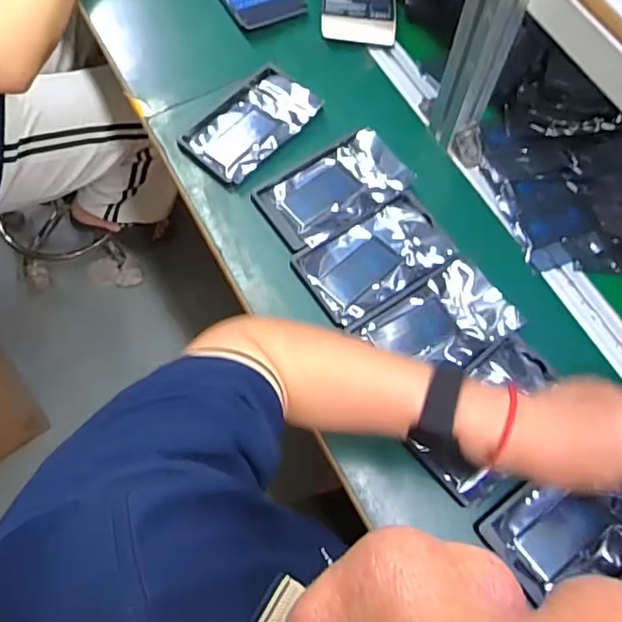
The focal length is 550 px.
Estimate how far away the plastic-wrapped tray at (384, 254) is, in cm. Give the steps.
Edges: (316, 300), (430, 218)
Physical size ≈ 15.3 cm
Apparent size = sqrt((430 - 316)^2 + (300 - 218)^2) = 140 px
Distance = focal length * physical size / apparent size = 550 * 15.3 / 140 = 60.1 cm
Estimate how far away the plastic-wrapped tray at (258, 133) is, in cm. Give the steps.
Edges: (202, 167), (299, 83)
Physical size ≈ 15.4 cm
Apparent size = sqrt((299 - 202)^2 + (167 - 83)^2) = 128 px
Distance = focal length * physical size / apparent size = 550 * 15.4 / 128 = 66.2 cm
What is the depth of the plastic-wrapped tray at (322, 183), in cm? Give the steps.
Edges: (272, 227), (395, 154)
Physical size ≈ 16.4 cm
Apparent size = sqrt((395 - 272)^2 + (227 - 154)^2) = 143 px
Distance = focal length * physical size / apparent size = 550 * 16.4 / 143 = 63.1 cm
